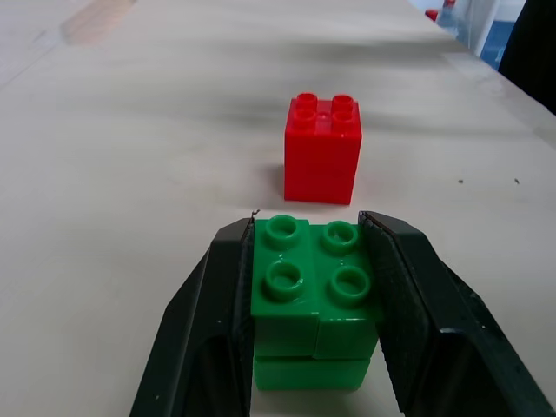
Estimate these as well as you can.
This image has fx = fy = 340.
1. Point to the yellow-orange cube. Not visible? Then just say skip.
skip
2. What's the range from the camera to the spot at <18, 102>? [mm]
223
